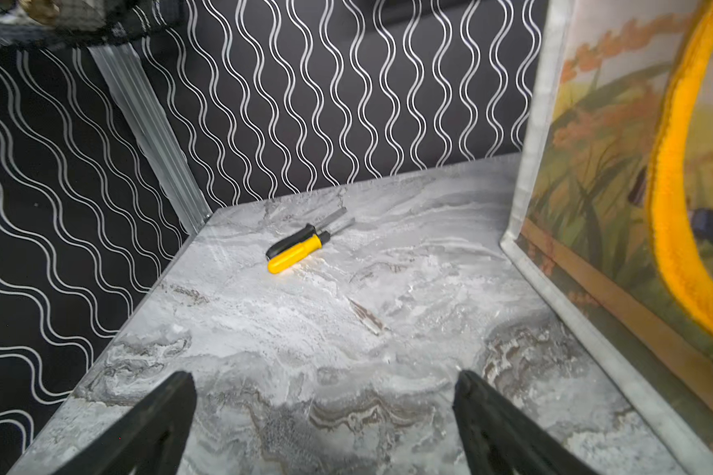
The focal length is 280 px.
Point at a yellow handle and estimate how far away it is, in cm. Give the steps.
Position in the image: (299, 250)
Opposite edges: (268, 269), (319, 240)
Size in the image = √((319 - 268)² + (269 - 240)²) = 59 px
Real size ≈ 7.5 cm
Distance from the camera = focal length × real size / size in the image = 280 × 7.5 / 59 = 35.6 cm
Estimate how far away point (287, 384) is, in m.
0.228
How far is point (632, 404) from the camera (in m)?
0.165
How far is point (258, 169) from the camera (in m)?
0.550
